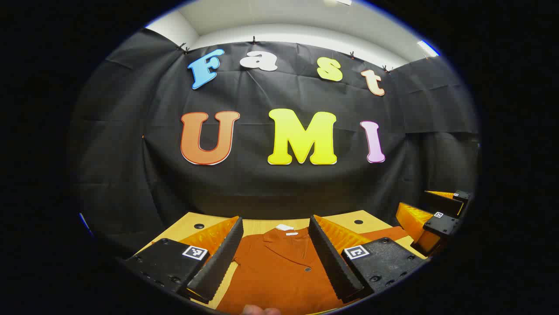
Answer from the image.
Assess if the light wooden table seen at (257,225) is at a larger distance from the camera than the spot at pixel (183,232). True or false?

True.

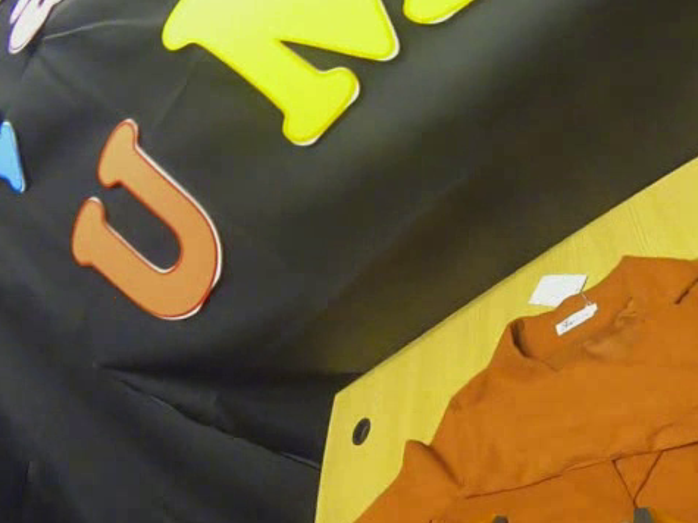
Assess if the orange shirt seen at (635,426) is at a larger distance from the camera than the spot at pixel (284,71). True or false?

False.

